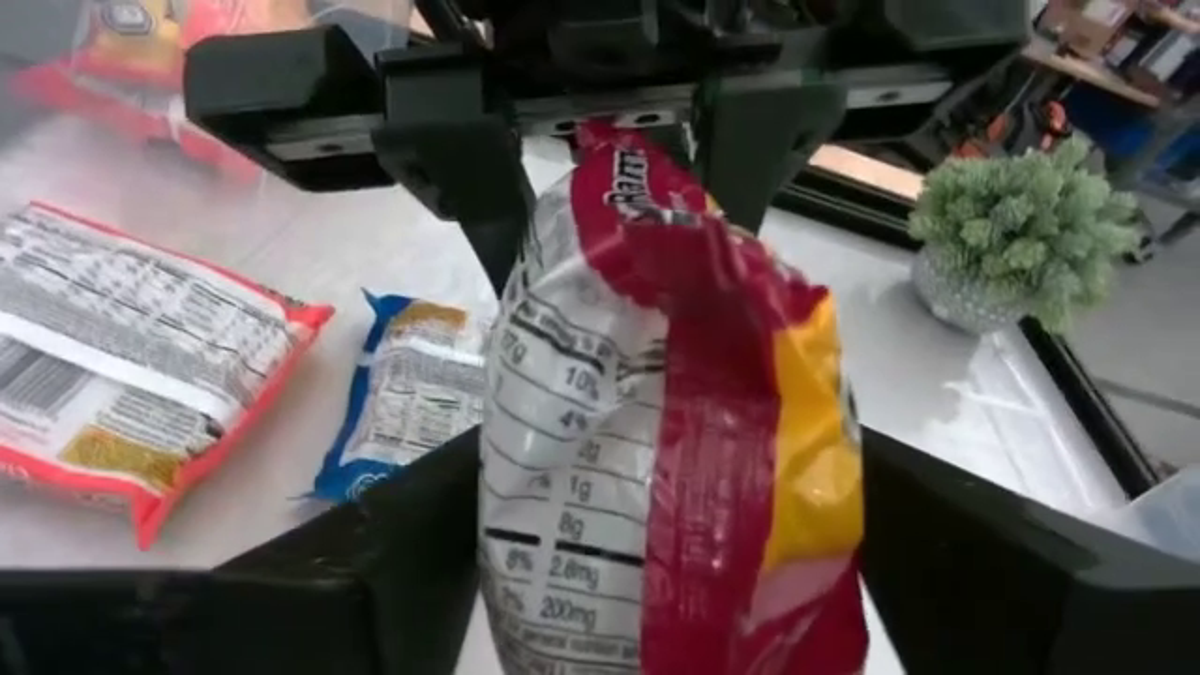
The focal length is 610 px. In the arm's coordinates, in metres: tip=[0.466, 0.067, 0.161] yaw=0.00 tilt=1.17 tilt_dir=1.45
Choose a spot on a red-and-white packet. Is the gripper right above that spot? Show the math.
Red-and-white packet: at (152, 345)
Going straight down, the gripper lands: below the picture
Error right in the picture: about -0.156 m
Error up in the picture: about 0.098 m
Picture right, in the arm's axes = (cos(yaw), sin(yaw)) = (cos(0.00), sin(0.00)) = (1.000, 0.000)
Picture up, in the arm's axes = (-sin(yaw), cos(yaw)) = (0.000, 1.000)
Move = error right * picture right + error up * picture up = -0.156 * (1.000, 0.000) + 0.098 * (0.000, 1.000) = (-0.156, 0.098) m
New position = tip + move = (0.466, 0.067) + (-0.156, 0.098) = (0.310, 0.165) m
Distance to move = sqrt((-0.156)^2 + 0.098^2) = 0.184 m
Lined up (within 0.02 m)? 0.184 >= 0.02, so no
